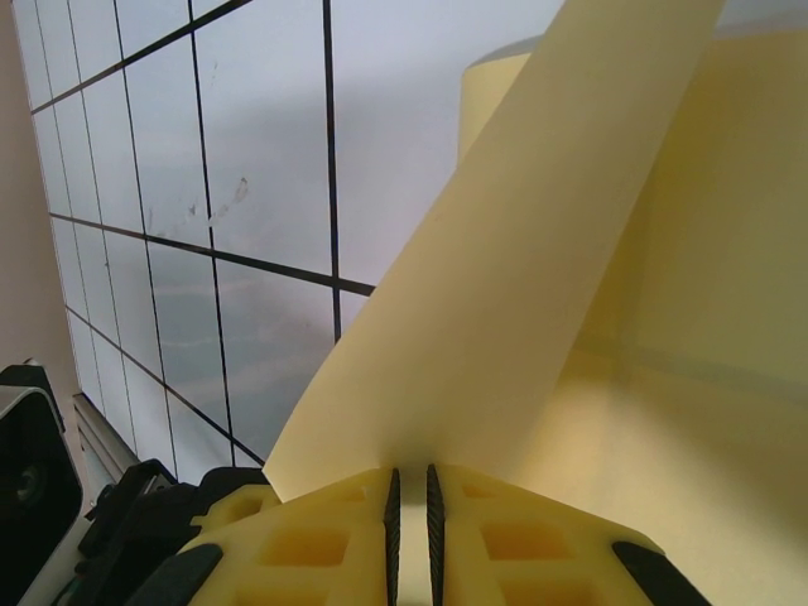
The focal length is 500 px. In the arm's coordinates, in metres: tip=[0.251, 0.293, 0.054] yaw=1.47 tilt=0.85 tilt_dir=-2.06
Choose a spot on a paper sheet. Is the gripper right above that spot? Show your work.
Paper sheet: pixel (442, 373)
Going straight down, the gripper lands at: (427, 485)
Offset right in the image: about 0.000 m
Offset up in the image: about 0.021 m
Image right, in the arm's axes = (cos(yaw), sin(yaw)) = (cos(1.47), sin(1.47)) = (0.101, 0.995)
Image up, in the arm's axes = (-sin(yaw), cos(yaw)) = (-0.995, 0.101)
Move = offset right * image right + offset up * image up = 0.000 * (0.101, 0.995) + 0.021 * (-0.995, 0.101) = (-0.021, 0.002) m
Target = tip + move = (0.251, 0.293) + (-0.021, 0.002) = (0.230, 0.295) m
Distance to move = sqrt((-0.021)^2 + 0.002^2) = 0.021 m
Lined up (within 0.02 m)? 0.021 >= 0.02, so no
